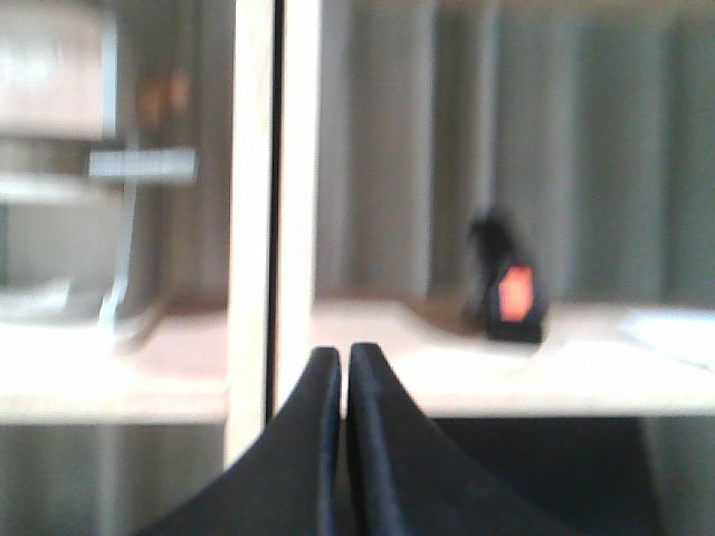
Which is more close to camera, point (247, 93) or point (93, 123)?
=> point (247, 93)
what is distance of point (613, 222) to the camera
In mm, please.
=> ~730 mm
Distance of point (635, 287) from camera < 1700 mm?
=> yes
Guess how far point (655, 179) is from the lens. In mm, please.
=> ~731 mm
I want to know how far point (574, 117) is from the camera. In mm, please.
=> ~721 mm
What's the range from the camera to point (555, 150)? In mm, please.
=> ~713 mm
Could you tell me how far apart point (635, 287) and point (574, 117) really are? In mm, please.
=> ~237 mm
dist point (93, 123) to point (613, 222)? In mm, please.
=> ~639 mm
